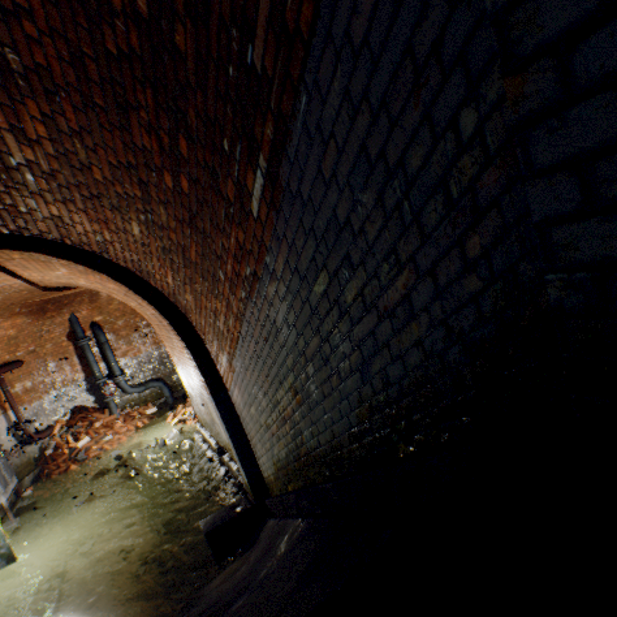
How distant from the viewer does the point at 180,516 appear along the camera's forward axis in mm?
7220

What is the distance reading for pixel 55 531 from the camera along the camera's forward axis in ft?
26.1

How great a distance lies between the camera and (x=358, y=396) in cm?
221

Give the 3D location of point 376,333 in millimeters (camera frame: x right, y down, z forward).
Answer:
(308, 119, 1843)

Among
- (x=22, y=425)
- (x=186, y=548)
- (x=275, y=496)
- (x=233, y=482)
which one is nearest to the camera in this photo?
(x=275, y=496)

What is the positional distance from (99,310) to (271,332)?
11760 millimetres

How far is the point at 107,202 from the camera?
393 centimetres

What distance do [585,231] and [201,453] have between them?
9440 millimetres

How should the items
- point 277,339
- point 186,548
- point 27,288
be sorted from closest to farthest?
1. point 277,339
2. point 186,548
3. point 27,288

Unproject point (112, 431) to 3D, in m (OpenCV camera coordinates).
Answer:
(-5.70, 3.64, 12.18)

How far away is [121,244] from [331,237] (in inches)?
130

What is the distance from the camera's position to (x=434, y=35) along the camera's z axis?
1.12 metres

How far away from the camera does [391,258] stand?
158 centimetres

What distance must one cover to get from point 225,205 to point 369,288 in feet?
4.72

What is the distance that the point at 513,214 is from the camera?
3.55 feet

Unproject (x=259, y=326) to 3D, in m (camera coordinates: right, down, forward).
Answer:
(-0.37, 0.15, 3.24)

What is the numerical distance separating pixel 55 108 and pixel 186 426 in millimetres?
9497

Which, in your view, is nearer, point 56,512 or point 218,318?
point 218,318

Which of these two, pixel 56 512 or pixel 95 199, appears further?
pixel 56 512

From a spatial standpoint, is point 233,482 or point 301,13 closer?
point 301,13

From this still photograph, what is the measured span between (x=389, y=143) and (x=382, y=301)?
61 centimetres

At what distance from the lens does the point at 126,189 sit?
144 inches

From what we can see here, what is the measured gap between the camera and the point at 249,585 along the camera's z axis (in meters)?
3.40
